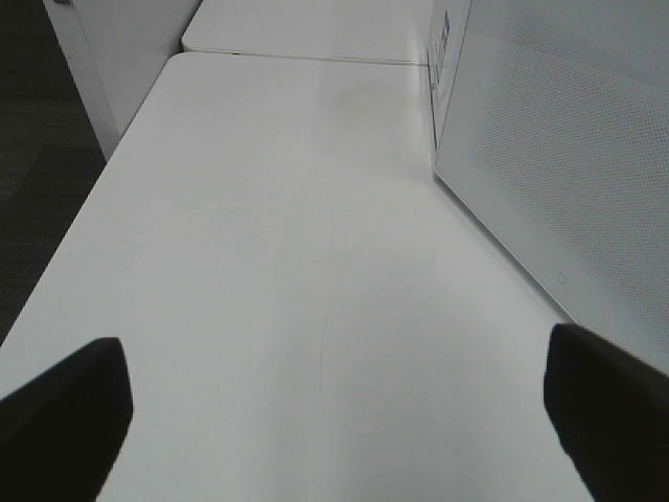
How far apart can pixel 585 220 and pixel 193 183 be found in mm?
362

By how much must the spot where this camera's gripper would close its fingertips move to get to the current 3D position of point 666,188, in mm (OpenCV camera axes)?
(195, -55, 183)

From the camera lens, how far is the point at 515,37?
378 millimetres

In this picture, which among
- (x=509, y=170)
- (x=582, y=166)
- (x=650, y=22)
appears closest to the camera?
(x=650, y=22)

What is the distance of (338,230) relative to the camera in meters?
0.490

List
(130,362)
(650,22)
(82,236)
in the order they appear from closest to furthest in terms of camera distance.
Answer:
(650,22)
(130,362)
(82,236)

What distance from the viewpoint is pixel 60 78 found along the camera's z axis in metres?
1.898

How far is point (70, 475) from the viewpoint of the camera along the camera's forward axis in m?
0.096

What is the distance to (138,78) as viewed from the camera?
610 millimetres

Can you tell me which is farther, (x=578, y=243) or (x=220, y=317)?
(x=220, y=317)

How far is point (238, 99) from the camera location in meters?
0.634

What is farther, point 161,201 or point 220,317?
point 161,201

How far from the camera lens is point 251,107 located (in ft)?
2.048

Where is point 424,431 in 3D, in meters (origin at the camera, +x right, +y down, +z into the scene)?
(0.064, 0.141, 0.360)

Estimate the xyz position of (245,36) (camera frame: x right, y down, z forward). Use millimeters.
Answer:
(-125, -274, 740)

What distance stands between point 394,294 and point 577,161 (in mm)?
175

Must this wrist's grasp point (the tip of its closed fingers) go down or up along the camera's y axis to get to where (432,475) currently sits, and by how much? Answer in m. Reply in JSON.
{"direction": "down", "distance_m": 0.129}

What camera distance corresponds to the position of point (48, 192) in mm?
1497

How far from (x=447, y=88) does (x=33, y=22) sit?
2.281 meters

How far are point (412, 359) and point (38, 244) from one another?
4.198ft

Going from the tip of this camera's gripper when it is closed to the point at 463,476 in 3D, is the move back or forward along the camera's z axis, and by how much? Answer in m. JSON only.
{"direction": "forward", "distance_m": 0.219}

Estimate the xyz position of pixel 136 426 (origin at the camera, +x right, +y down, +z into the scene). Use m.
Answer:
(-0.135, 0.136, 0.358)

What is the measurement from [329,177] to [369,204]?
0.057 meters

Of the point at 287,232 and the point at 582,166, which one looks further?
the point at 287,232

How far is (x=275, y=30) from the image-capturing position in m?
0.755

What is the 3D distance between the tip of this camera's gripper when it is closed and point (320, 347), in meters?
0.289

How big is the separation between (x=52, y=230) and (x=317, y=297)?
1217mm
